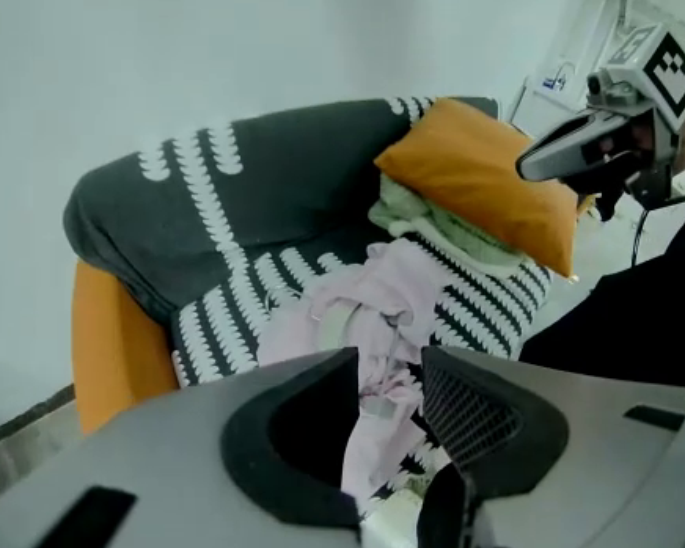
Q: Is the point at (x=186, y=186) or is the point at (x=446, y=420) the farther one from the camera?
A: point at (x=186, y=186)
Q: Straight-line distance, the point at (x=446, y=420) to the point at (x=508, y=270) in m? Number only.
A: 0.570
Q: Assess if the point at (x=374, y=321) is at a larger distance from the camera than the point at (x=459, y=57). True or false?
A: False
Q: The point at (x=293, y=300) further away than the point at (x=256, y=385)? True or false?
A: True
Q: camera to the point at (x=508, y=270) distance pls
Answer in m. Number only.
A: 0.511
